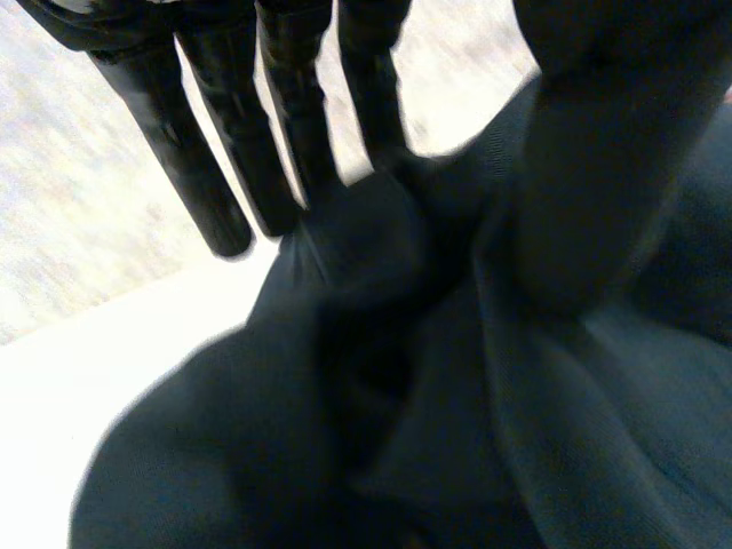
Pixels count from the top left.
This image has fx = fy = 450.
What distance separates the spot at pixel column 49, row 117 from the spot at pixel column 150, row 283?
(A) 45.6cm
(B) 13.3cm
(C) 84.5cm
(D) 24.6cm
D
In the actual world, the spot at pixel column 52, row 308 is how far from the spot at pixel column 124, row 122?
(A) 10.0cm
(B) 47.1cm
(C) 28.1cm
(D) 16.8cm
C
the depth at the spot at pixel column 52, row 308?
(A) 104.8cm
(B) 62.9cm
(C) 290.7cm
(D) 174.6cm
B
